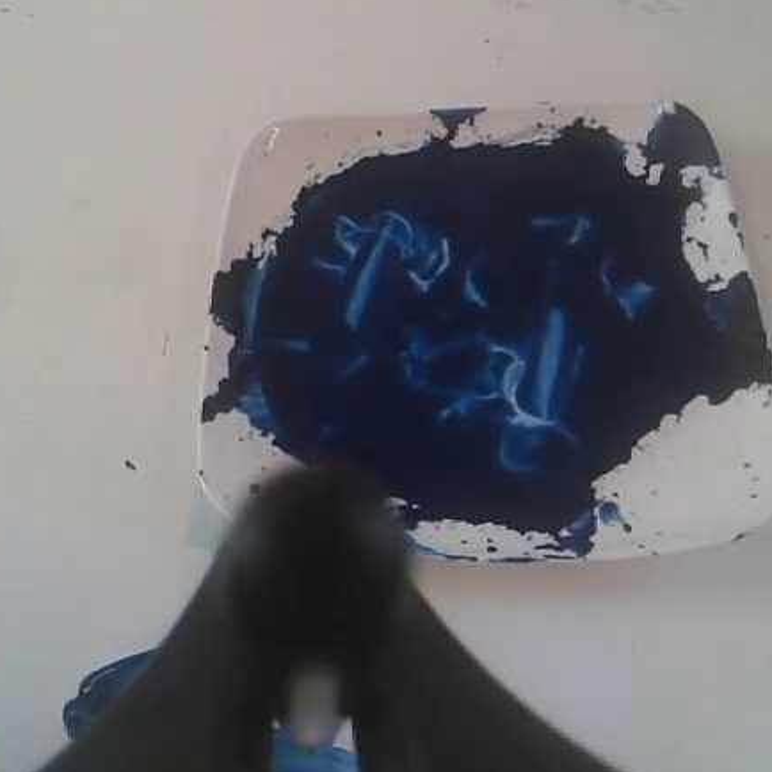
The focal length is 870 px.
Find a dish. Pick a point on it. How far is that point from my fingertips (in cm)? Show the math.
Where the fingertips would meet: at (299, 620), depth ≈ 12.0 cm
Dish: at (744, 493), depth ≈ 34.0 cm
Ahead = object depth − fingertip depth = 34.0 − 12.0 = 22.0 cm
Right of the fingertips ≈ 17.4 cm
Down from the fingertips ≈ 1.2 cm
Distance = √(ahead² + right² + down²) = √(22.0² + 17.4² + 1.2²) = 28.1 cm
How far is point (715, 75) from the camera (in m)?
0.48
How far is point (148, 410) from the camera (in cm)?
41.7
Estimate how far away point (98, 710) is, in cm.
34.9
